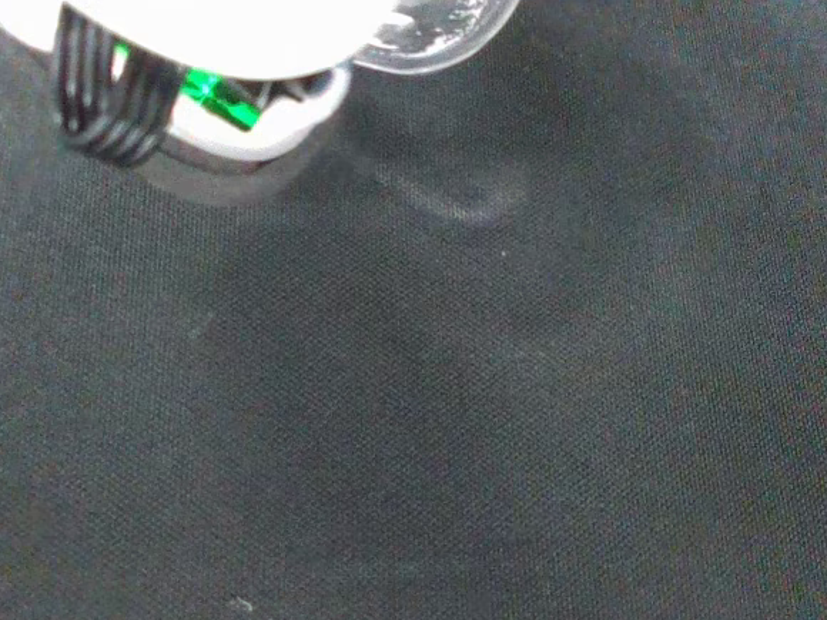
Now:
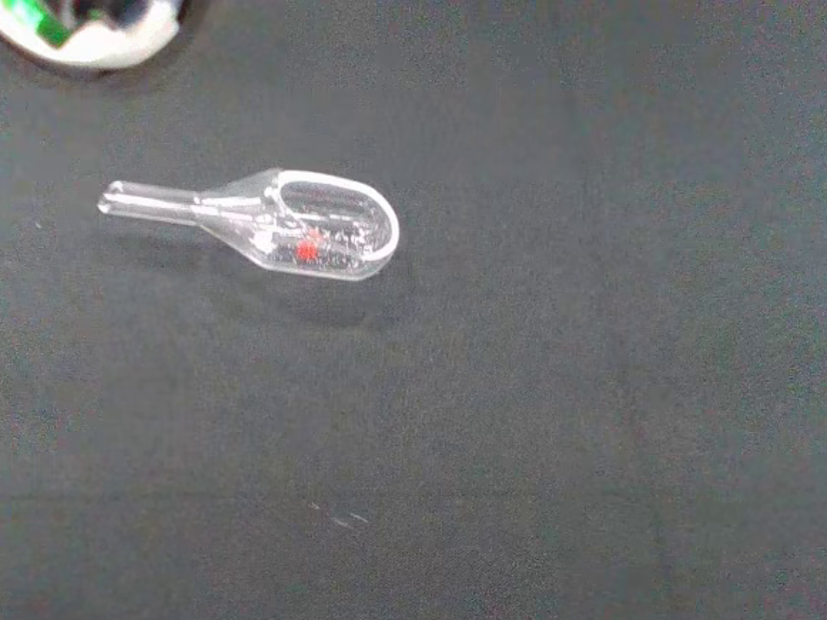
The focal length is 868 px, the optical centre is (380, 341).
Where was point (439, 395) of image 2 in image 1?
[508, 330]
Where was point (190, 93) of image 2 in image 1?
out of view
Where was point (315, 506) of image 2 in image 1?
[232, 595]
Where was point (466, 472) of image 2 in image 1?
[568, 507]
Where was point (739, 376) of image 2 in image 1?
out of view
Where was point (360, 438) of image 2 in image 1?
[335, 428]
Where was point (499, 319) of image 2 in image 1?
[632, 163]
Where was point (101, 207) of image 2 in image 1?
out of view
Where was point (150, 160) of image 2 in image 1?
out of view
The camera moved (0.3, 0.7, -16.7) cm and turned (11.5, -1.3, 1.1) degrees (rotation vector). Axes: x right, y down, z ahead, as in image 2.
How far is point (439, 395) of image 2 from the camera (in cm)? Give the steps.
In image 1: (508, 330)
Lens distortion: small
With the camera's turn undone = (508, 330) rotated by (-11.5, 1.3, -1.1) degrees = (532, 504)
Shift in y = 504 - 395 = 109 px
Pixels from centre = 504 - 341 = 163 px
Depth = (focal length * move down - pixels from centre * move ahead) / shift = (868 * 0.7 - 163 * (-16.7)) / 109 = (607.6 - (-2722.1)) / 109 = 3329.7 / 109 = 30.5 cm
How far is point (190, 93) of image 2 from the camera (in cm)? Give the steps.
In image 1: out of view, so can't triangulate
Depth ≈ 36.8 cm
